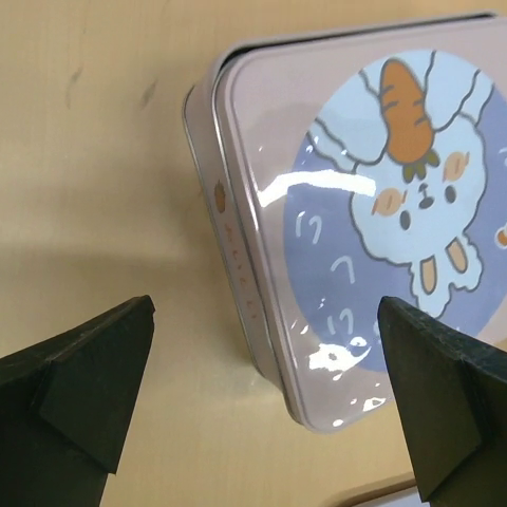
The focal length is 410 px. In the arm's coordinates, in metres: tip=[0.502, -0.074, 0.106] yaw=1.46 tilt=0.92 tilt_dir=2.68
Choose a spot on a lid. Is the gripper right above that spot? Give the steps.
Lid: pixel (382, 145)
Spot straight below the gripper: (205, 282)
Gap right in the image ≈ 0.064 m
Gap up in the image ≈ 0.065 m
Image right, in the arm's axes = (cos(yaw), sin(yaw)) = (cos(1.46), sin(1.46)) = (0.111, 0.994)
Image up, in the arm's axes = (-sin(yaw), cos(yaw)) = (-0.994, 0.111)
Move = gap right × image right + gap up × image up = 0.064 × (0.111, 0.994) + 0.065 × (-0.994, 0.111) = (-0.058, 0.071) m
Goal = tip + move = (0.502, -0.074) + (-0.058, 0.071) = (0.444, -0.003) m
Length of the move = √((-0.058)² + 0.071²) = 0.092 m
Lined up (within 0.02 m)? 0.092 ≥ 0.02, so no
